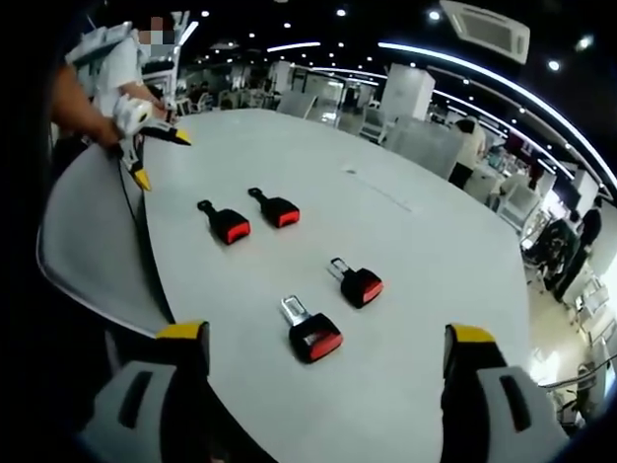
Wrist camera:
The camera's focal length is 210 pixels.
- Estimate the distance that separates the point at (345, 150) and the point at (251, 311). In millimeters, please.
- 835 mm
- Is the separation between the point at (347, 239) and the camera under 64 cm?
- yes
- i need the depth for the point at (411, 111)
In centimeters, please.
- 399.0 cm
